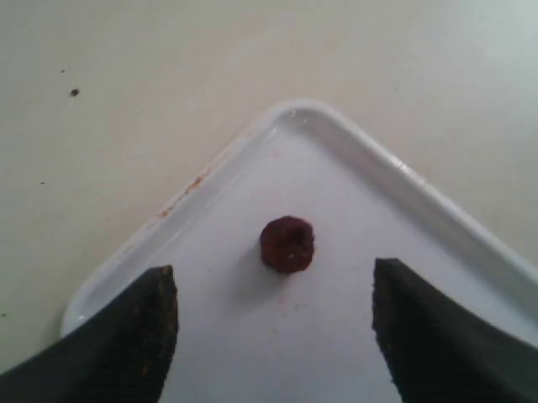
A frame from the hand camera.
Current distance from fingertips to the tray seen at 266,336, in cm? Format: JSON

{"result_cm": 10.0}

